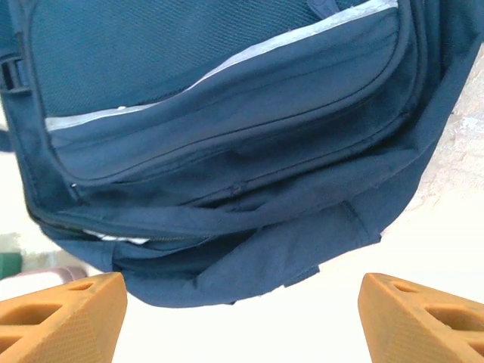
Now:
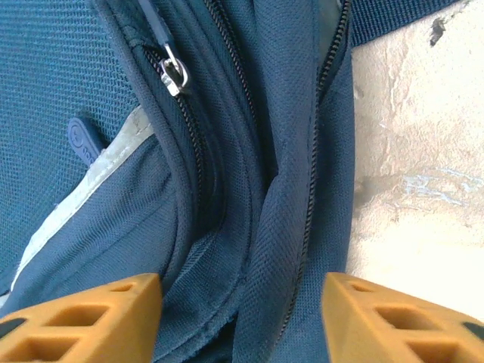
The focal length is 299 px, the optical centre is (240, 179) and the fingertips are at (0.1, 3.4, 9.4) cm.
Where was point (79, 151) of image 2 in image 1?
[317, 7]
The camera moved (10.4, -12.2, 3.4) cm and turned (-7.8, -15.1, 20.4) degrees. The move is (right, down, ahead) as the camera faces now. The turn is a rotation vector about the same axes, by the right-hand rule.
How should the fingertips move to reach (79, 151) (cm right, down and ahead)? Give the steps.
In image 1: (317, 7)
Lens distortion: small
Corrected for the turn = (317, 7) rotated by (7.8, 15.1, -20.4) degrees = (331, -105)
Disparity in y = -105 - 151 = -256 px
Pixels from centre = -105 - 179 = -284 px
Depth = (focal length * move down - pixels from centre * move ahead) / disparity = (299 * (-12.2) - (-284) * 3.4) / (-256) = (-3647.8 - (-965.6)) / (-256) = -2682.2 / (-256) = 10.5 cm
Right of the camera = (x - centre x) * depth / focal length = (79 - 240) * 10.5 / 299 = -5.7 cm
Down from the camera = (y - centre y) * depth / focal length = (151 - 179) * 10.5 / 299 = -1.0 cm
Offset = (right, down, depth) - fingertips = (-5.7, -1.0, 10.5) - (0.1, 3.4, 9.4) = (-5.8, -4.4, 1.1) cm
Between the fingers? no
